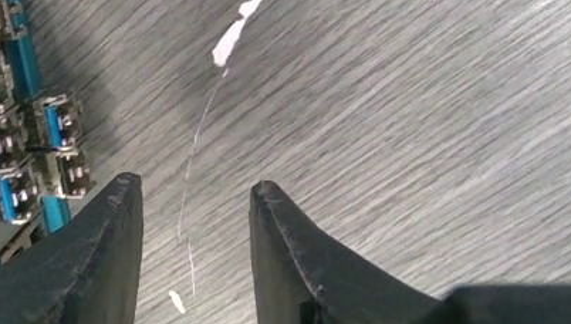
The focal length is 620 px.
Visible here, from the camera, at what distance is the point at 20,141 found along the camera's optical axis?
0.141 meters

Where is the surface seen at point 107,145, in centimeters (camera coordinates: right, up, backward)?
(-5.0, 0.5, -16.9)

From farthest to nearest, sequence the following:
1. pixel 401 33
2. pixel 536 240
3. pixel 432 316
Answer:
pixel 536 240
pixel 401 33
pixel 432 316

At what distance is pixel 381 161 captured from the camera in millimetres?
166

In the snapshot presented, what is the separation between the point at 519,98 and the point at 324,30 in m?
0.050

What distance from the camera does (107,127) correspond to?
16.7 centimetres

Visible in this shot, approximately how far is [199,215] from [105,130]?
36mm

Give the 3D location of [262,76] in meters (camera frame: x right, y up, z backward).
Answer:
(-0.006, 0.022, -0.158)

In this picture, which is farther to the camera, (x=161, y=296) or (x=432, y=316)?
(x=161, y=296)

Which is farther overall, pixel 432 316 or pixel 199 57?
pixel 199 57

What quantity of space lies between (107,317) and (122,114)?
7.0cm

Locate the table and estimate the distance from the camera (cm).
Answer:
(466, 127), 16.1 cm

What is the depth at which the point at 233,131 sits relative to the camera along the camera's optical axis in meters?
0.165

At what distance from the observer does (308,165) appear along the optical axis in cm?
16.8

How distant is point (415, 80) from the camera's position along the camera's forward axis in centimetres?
15.6

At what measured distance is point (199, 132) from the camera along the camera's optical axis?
0.166 metres

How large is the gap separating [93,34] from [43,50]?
0.051ft

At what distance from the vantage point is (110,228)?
0.110 m
